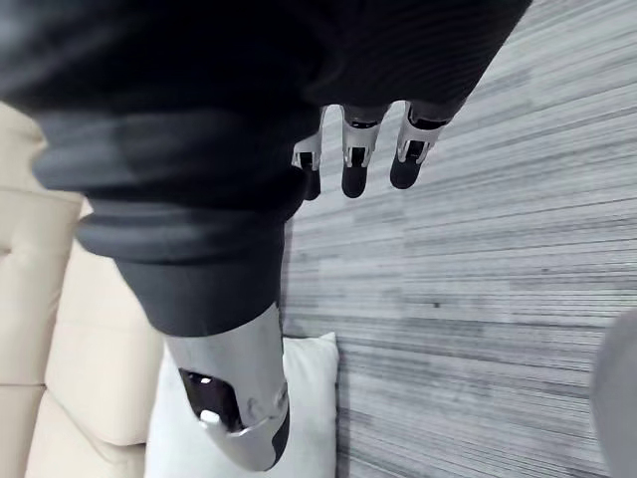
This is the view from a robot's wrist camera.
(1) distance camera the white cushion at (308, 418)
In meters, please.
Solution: 0.621 meters
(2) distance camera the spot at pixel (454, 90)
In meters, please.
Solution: 0.083 meters
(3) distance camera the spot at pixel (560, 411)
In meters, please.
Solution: 0.430 meters
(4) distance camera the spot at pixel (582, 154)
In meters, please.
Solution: 0.485 meters
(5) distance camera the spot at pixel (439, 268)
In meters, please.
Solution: 0.590 meters
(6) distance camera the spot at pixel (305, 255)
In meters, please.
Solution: 0.832 meters
